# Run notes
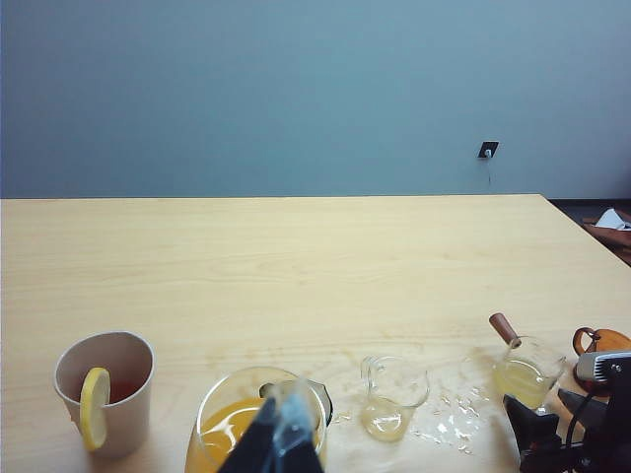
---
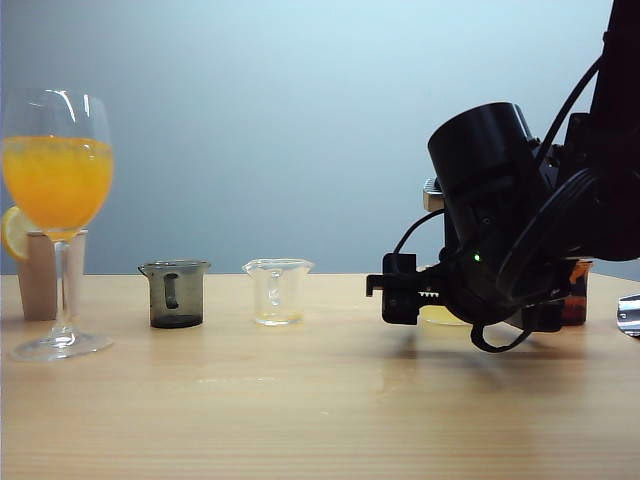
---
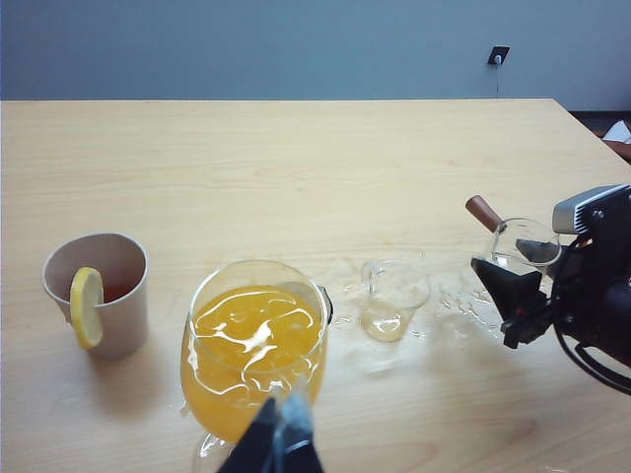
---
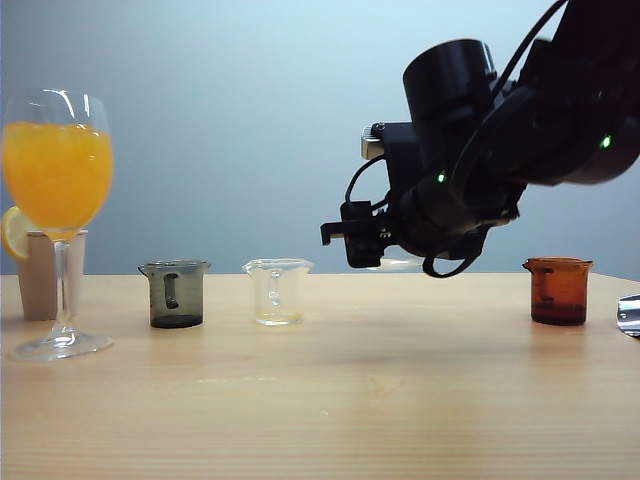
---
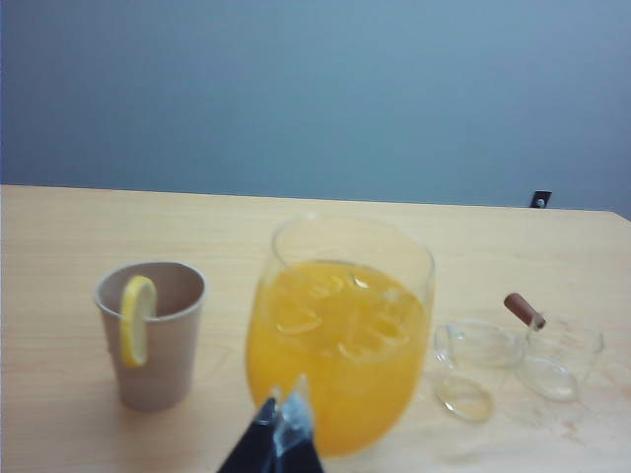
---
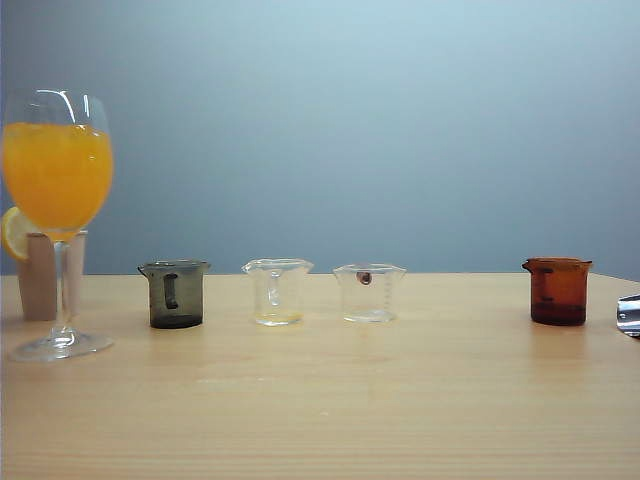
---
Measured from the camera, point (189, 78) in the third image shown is 1.7m away.
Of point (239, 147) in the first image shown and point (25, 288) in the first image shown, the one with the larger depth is point (239, 147) in the first image shown.
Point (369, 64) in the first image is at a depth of 1.8m.
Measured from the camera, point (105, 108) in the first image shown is 1.6m away.
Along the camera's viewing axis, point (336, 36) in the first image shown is 1.7m out.
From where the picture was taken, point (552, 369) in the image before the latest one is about 0.4m away.
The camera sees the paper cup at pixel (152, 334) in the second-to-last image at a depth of 0.3m.
